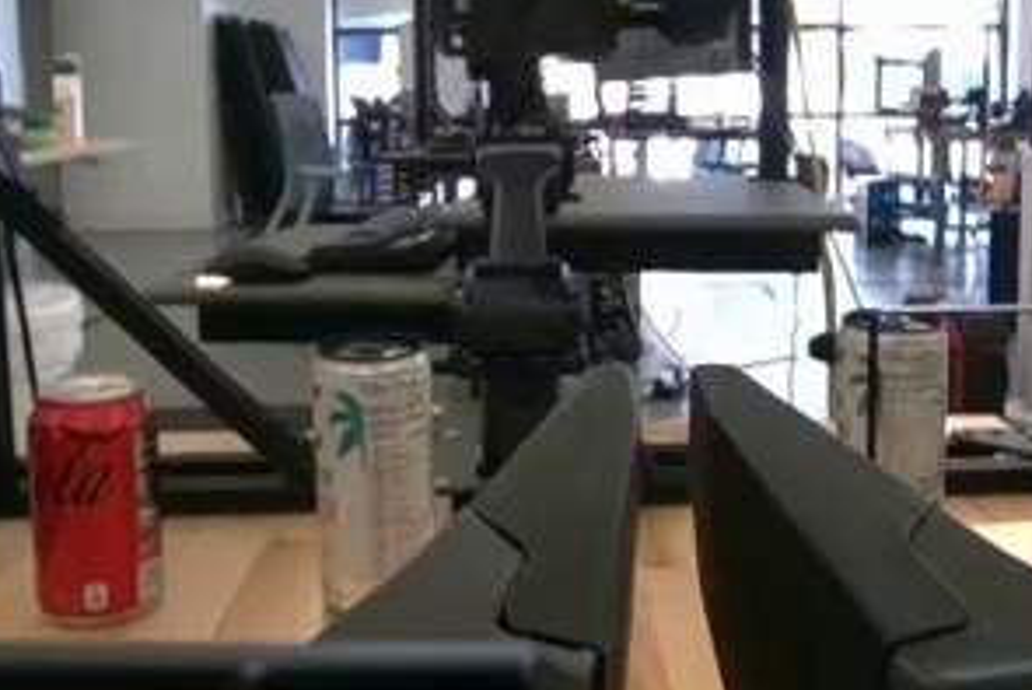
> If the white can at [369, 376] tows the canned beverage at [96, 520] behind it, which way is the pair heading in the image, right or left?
right
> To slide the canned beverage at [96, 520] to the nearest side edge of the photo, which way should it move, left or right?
left
